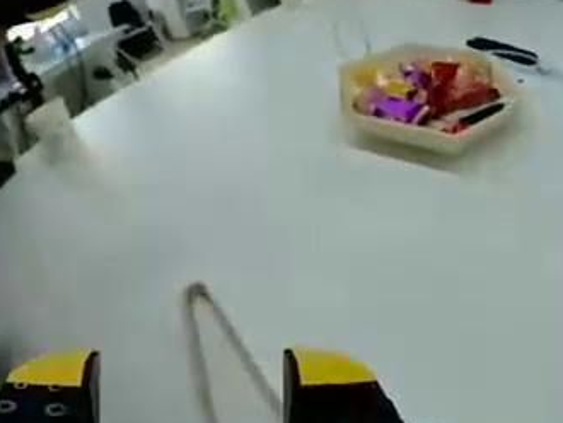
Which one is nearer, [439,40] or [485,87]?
[485,87]

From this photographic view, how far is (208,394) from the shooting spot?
0.611 feet

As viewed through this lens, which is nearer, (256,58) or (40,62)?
(256,58)

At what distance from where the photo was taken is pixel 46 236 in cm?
33.9

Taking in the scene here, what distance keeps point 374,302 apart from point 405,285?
0.02m

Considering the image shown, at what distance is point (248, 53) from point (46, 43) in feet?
7.30

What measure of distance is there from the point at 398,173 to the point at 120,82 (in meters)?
2.21

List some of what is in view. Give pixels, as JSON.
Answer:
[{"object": "white table", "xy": [526, 258]}]

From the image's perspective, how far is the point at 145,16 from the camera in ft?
6.88

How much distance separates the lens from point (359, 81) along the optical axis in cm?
40.5

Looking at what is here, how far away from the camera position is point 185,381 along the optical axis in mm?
195

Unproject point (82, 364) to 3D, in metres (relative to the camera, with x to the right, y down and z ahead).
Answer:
(-0.053, 0.045, 0.084)

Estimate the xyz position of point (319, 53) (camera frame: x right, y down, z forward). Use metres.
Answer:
(0.073, -0.254, 0.553)

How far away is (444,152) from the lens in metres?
0.29

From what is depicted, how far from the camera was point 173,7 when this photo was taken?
3.99 meters

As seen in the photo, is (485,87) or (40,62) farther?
(40,62)

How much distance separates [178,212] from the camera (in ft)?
1.05

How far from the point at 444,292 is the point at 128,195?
12.41 inches
